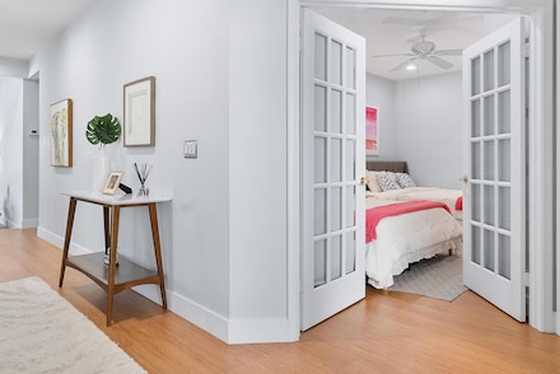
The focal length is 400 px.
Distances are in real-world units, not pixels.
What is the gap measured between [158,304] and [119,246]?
2.58ft

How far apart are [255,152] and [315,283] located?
980mm

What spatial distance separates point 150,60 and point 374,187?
11.7 feet

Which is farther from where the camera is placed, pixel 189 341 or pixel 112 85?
pixel 112 85

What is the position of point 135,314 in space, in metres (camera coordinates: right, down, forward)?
(-0.97, 0.87, 2.84)

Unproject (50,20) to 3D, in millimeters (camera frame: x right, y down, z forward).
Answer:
(-2504, -1829, 4463)

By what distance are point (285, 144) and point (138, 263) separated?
173 centimetres

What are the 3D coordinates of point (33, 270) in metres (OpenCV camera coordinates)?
(-2.30, 0.77, 3.98)

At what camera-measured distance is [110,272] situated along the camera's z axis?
2.65 meters

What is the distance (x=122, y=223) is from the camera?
3490 millimetres

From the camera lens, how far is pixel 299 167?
2.35 m

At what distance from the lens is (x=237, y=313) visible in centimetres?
237

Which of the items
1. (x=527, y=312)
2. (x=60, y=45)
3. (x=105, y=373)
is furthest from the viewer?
(x=60, y=45)

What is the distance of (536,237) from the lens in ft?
7.71

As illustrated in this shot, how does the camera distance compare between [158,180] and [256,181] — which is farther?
[158,180]

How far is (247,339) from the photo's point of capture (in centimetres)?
235

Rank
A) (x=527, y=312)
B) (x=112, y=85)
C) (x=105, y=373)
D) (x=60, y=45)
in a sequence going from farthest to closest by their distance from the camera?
(x=60, y=45) > (x=112, y=85) > (x=527, y=312) > (x=105, y=373)

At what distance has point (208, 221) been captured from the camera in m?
2.51

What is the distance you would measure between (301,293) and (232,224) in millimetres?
604

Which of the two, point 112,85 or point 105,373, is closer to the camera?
point 105,373

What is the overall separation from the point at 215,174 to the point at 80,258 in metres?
1.52

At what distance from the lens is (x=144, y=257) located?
127 inches

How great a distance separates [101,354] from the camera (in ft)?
7.40
